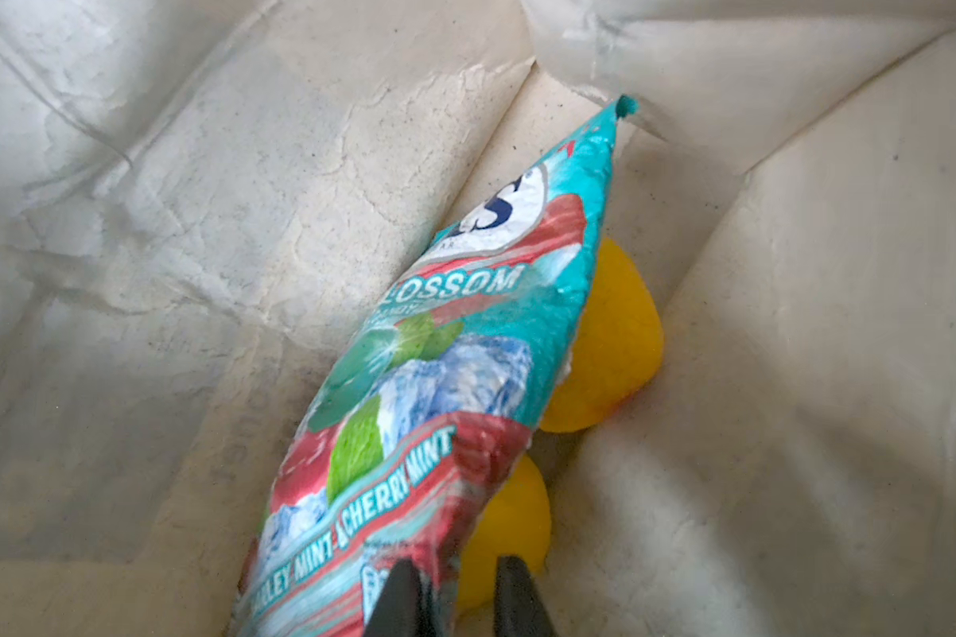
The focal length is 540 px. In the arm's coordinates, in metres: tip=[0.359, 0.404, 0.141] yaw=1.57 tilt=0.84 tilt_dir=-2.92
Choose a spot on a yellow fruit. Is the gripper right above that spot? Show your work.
Yellow fruit: pixel (512, 530)
Going straight down, the gripper lands at: (452, 588)
Error right in the picture ≈ -0.002 m
Error up in the picture ≈ 0.003 m
Picture right, in the arm's axes = (cos(yaw), sin(yaw)) = (cos(1.57), sin(1.57)) = (0.001, 1.000)
Picture up, in the arm's axes = (-sin(yaw), cos(yaw)) = (-1.000, 0.001)
Move = error right × picture right + error up × picture up = -0.002 × (0.001, 1.000) + 0.003 × (-1.000, 0.001) = (-0.003, -0.002) m
Target = tip + move = (0.359, 0.404) + (-0.003, -0.002) = (0.356, 0.402) m
Length of the move = √((-0.003)² + (-0.002)²) = 0.004 m
Lined up (within 0.02 m)? 0.004 < 0.02, so yes
